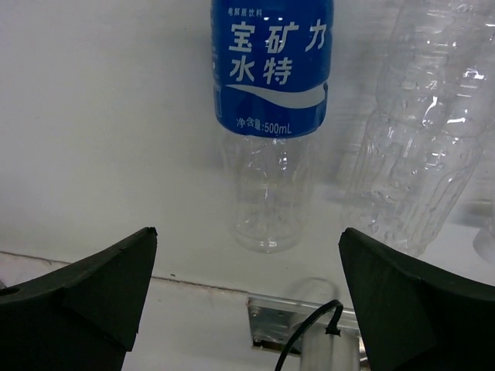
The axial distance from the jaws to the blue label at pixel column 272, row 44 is 54 mm.
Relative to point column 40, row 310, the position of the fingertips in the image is higher.
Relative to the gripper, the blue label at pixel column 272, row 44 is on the right.
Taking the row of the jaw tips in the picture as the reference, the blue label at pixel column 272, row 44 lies above it.
